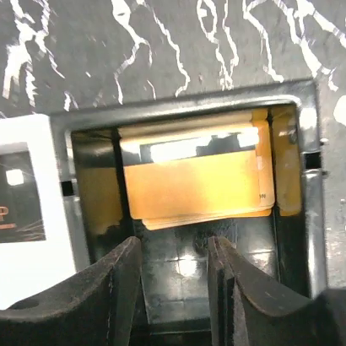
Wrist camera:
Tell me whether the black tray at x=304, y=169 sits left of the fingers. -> No.
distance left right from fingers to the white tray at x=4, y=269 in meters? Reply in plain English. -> Just about 0.131 m to the left.
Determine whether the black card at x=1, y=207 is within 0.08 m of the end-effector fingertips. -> No.
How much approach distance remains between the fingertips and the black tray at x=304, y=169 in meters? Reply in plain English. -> 0.023 m ahead.
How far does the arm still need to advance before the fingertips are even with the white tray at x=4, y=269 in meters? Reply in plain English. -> 0.040 m in the pointing direction.
